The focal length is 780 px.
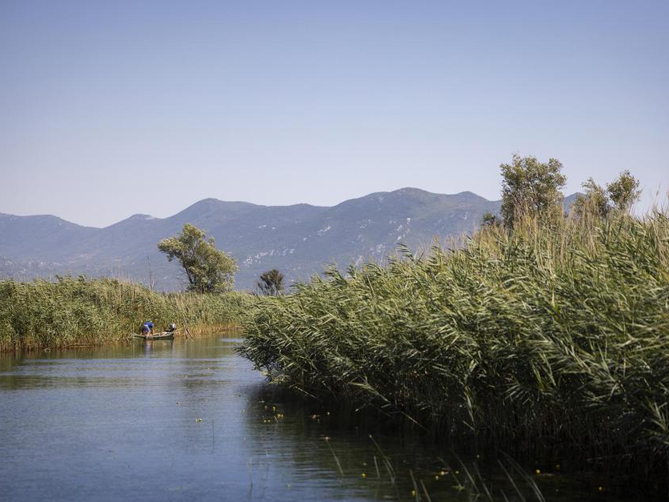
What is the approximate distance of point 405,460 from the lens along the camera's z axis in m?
14.2

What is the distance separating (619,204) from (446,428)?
16.8 metres

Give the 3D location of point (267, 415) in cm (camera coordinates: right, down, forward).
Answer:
(-169, 416, 1981)

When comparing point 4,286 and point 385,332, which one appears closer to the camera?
point 385,332

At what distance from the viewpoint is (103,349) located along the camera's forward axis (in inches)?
1605

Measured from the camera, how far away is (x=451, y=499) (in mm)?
11660

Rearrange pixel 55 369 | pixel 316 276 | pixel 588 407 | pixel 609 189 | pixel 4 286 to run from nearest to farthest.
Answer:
pixel 588 407, pixel 316 276, pixel 55 369, pixel 4 286, pixel 609 189

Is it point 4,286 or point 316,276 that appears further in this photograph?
point 4,286

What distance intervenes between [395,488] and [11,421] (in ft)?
35.9

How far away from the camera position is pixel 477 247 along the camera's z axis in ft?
57.1

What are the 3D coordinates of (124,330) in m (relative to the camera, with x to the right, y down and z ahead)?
(-12.18, 4.59, 45.39)

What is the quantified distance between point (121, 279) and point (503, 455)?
127 feet

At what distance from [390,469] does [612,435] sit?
3742 mm

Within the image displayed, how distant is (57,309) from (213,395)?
57.9 feet

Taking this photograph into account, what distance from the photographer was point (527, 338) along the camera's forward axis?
12668 mm

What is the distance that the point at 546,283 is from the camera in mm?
13589

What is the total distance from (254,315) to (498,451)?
12681 mm

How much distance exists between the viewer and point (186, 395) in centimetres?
2383

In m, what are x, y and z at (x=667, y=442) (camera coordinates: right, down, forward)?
(4.34, 2.49, 10.07)

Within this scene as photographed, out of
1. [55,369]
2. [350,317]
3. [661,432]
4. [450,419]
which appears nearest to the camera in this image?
[661,432]

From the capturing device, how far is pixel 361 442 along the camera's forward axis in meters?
16.1

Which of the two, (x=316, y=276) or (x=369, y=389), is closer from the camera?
(x=369, y=389)

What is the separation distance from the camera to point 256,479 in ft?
43.5
